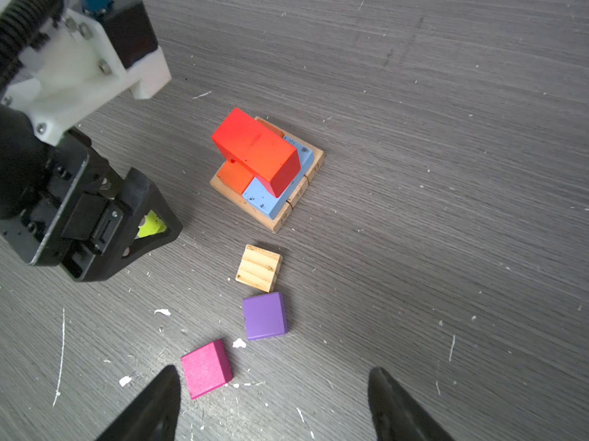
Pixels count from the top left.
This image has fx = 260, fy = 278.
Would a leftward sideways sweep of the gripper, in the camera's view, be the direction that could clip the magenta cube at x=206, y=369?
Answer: yes
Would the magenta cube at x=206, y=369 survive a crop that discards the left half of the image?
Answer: no
